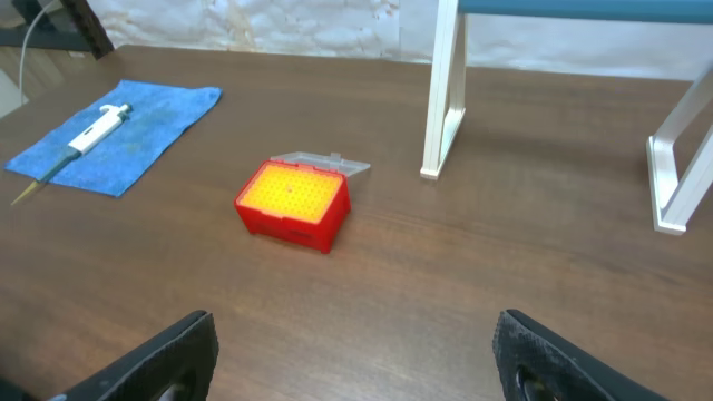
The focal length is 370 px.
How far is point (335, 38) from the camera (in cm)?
77.7
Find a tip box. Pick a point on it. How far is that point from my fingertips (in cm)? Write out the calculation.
Where the fingertips would meet: pixel (355, 332), depth ~ 9.7 cm
Tip box: pixel (292, 205), depth ~ 43.8 cm
Forward = object depth - fingertip depth = 43.8 - 9.7 = 34.1 cm
Right of the fingertips ~ -7.4 cm
Down from the fingertips ~ -3.2 cm
Distance = sqrt(forward**2 + right**2 + down**2) = sqrt(34.1**2 + (-7.4)**2 + (-3.2)**2) = 35.0 cm
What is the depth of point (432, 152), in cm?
49.5
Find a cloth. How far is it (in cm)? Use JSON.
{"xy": [146, 140], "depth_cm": 67.0}
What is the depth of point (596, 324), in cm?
36.0
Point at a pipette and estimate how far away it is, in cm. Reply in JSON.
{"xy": [96, 127], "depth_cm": 70.0}
